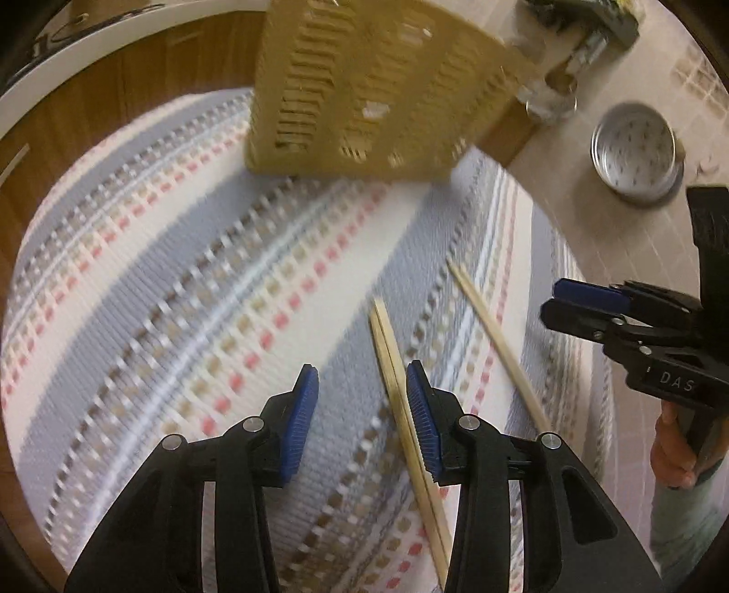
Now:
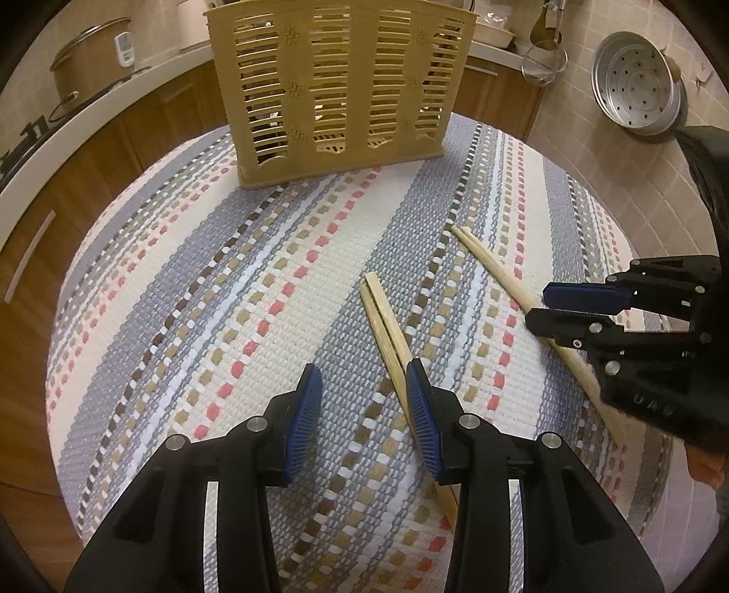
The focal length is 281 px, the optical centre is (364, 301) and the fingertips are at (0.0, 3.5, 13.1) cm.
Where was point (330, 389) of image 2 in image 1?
[331, 410]
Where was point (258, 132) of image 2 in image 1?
[286, 115]
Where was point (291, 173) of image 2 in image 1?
[305, 168]
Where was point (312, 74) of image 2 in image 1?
[365, 74]
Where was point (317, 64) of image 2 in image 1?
[375, 66]
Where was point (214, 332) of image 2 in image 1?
[210, 336]
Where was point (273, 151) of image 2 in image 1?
[293, 140]
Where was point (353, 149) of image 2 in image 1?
[373, 160]
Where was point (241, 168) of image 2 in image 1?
[252, 148]
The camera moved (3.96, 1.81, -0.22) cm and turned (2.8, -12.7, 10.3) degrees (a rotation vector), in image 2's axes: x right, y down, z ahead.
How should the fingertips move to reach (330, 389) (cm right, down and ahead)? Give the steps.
Match in image 1: (331, 410)
Lens distortion: small
Without the rotation = (331, 410) rotated by (-2.8, 12.7, -10.3) degrees = (415, 425)
Parallax in x = 415 − 330 = 85 px
Pixels from centre = 415 − 364 = 51 px
Depth = (focal length × move right − pixels from centre × move ahead) ÷ parallax = (281 × 3.96 − 51 × (-0.22)) ÷ 85 = (1112.76 − (-11.22)) ÷ 85 = 1123.98 ÷ 85 = 13.2 cm
Right of the camera ≈ -1.7 cm
Down from the camera ≈ 4.3 cm
Offset = (right, down, depth) − fingertips = (-1.7, 4.3, 13.2) − (0.0, 3.5, 13.1) = (-1.7, 0.8, 0.1) cm
If I closed now, would that point be between the fingertips? yes
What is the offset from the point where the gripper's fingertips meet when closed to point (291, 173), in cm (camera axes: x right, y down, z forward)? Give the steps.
Match in image 1: (305, 168)
Lens distortion: significant, but it mostly cancels in the depth
Without the rotation = (305, 168) rotated by (-2.8, 12.7, -10.3) degrees = (348, 195)
Parallax in x = 348 − 291 = 57 px
Pixels from centre = 348 − 364 = -16 px
Depth = (focal length × move right − pixels from centre × move ahead) ÷ parallax = (281 × 3.96 − (-16) × (-0.22)) ÷ 57 = (1112.76 − 3.52) ÷ 57 = 1109.24 ÷ 57 = 19.5 cm
Right of the camera ≈ -5.6 cm
Down from the camera ≈ -9.9 cm
Offset = (right, down, depth) − fingertips = (-5.6, -9.9, 19.5) − (0.0, 3.5, 13.1) = (-5.6, -13.4, 6.4) cm
If I closed now, would that point be between the fingertips? no
